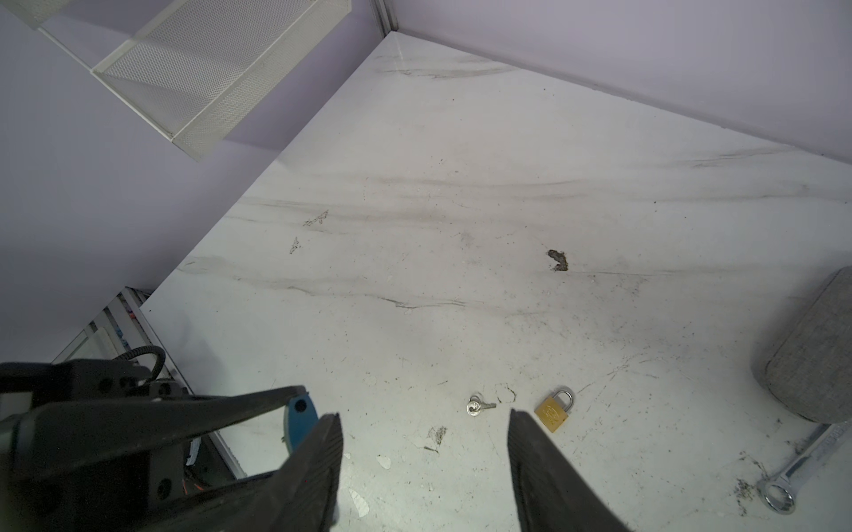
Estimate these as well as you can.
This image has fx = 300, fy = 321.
fingertip-to-small brass padlock lateral offset	14.1 centimetres to the right
the silver key seen at (475, 407) approach-axis distance ahead of gripper	17.0 centimetres
the small brass padlock forward offset from fingertips along the tool axis	15.0 centimetres
